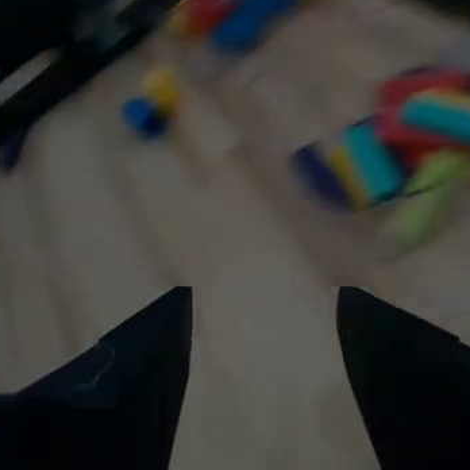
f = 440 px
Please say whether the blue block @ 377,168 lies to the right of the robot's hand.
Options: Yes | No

Yes

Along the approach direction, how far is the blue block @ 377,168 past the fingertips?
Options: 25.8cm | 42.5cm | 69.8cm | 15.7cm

25.8cm

